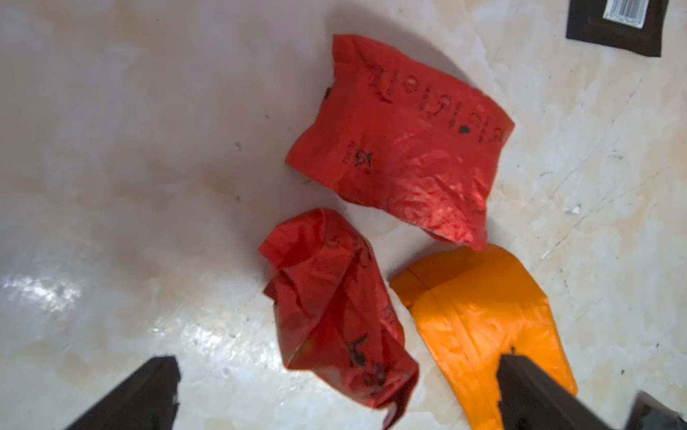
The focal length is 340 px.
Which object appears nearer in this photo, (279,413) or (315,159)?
(315,159)

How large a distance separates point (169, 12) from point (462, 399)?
194mm

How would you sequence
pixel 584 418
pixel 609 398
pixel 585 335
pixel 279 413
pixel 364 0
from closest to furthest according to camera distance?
pixel 584 418
pixel 364 0
pixel 279 413
pixel 585 335
pixel 609 398

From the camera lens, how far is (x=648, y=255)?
0.251m

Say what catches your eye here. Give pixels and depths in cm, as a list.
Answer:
- flatter red tea bag (402, 146): 12.4 cm
- crumpled red tea bag (334, 312): 11.1 cm

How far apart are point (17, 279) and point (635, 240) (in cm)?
32.9

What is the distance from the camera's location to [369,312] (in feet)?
0.369

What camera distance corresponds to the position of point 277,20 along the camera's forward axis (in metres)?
0.125

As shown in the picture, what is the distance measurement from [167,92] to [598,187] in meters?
0.243

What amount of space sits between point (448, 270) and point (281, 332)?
8.7 cm

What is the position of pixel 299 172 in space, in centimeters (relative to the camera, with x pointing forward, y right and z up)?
(14.0, -1.8, 1.7)

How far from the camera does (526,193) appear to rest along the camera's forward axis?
0.635 feet

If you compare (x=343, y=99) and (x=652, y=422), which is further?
(x=652, y=422)

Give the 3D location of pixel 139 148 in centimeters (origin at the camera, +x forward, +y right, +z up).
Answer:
(11.6, -7.0, 2.2)

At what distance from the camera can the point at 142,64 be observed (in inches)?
4.36

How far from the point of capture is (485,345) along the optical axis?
162 mm

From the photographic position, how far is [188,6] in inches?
4.42

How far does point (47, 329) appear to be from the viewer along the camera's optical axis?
0.116m
